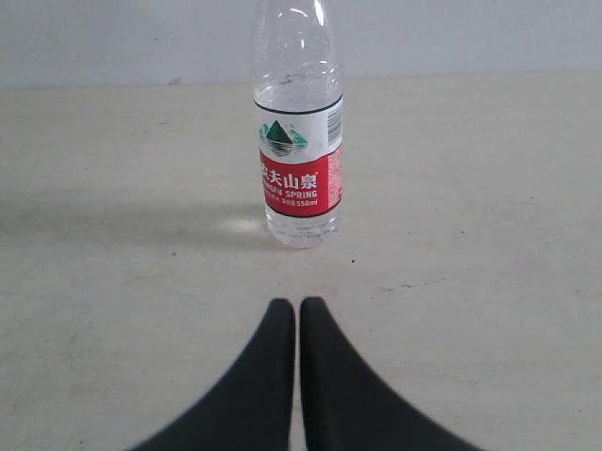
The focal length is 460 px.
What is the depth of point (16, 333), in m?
0.331
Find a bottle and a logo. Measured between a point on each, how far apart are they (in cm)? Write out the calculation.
Bottle: pixel (297, 68), depth ≈ 31.5 cm
Logo: pixel (280, 141), depth ≈ 33.2 cm
Gap in the image plane ≈ 4.9 cm
Depth gap = 33.2 - 31.5 = 1.7 cm
Distance = sqrt(gap in the image plane^2 + depth gap^2) = sqrt(4.9^2 + 1.7^2) = 5.2 cm
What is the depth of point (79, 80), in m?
0.678
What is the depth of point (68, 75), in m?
0.673
